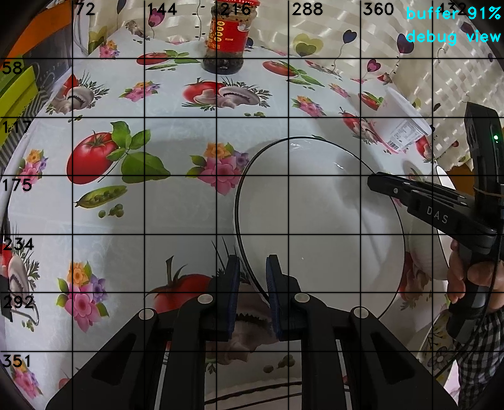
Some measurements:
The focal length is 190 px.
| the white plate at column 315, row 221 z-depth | 16.8 centimeters. |
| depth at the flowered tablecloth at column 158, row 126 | 17.6 centimeters. |
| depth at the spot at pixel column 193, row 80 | 22.6 centimeters. |
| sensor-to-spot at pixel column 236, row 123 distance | 20.1 centimeters. |
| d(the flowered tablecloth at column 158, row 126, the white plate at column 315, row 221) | 18.7 centimeters. |
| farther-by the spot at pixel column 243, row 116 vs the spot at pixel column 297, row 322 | 14.3 centimeters. |
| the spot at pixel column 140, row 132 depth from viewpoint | 16.8 centimeters. |
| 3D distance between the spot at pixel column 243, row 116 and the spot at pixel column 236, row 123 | 1.7 centimeters. |
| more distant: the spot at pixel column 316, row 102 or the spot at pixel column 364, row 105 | The spot at pixel column 364, row 105. |
